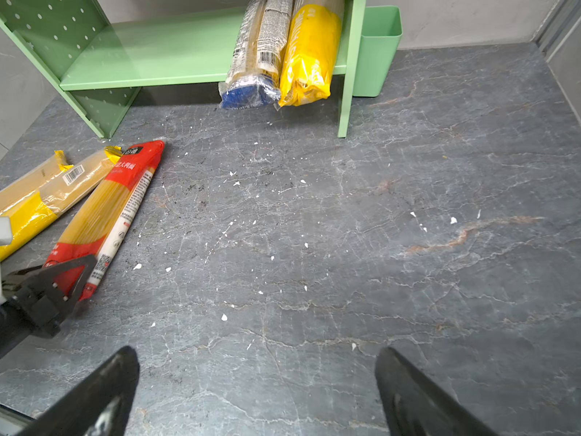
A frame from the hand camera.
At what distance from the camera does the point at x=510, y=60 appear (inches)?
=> 19.8 inches.
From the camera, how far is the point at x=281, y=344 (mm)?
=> 291 millimeters.
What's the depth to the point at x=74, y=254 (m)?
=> 0.302 meters.
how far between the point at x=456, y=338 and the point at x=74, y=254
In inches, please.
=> 19.1 inches.
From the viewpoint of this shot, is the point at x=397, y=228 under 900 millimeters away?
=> Yep.
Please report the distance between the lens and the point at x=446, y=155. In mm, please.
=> 410 millimeters.
